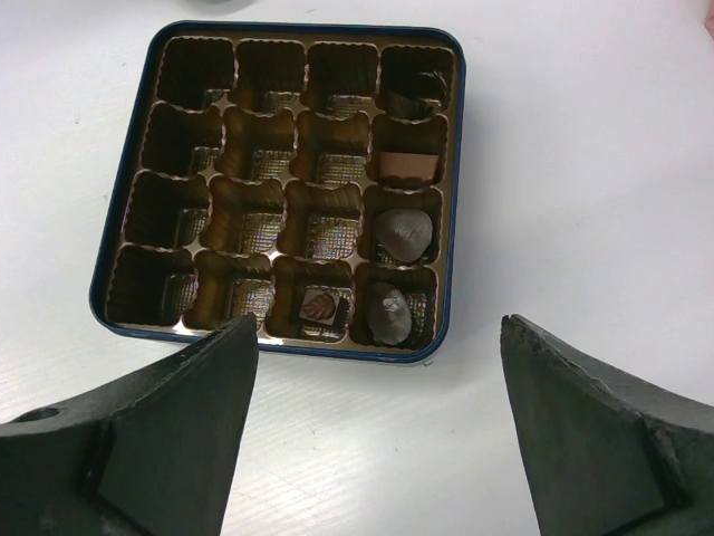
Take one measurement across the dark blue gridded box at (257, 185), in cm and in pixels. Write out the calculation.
True size ≈ 18.4 cm
Edge pixels: (117, 176), (455, 198)
Apparent size = √((455 - 117)² + (198 - 176)²) = 339 px
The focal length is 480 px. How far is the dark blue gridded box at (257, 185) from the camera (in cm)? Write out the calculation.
Distance from the camera = focal length × true size / apparent size = 480 × 18.4 / 339 = 26.1 cm
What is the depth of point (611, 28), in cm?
32.4
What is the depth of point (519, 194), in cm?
30.1
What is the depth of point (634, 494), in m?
0.07
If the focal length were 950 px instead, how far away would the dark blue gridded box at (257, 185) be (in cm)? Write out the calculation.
Distance from the camera = focal length × true size / apparent size = 950 × 18.4 / 339 = 51.6 cm
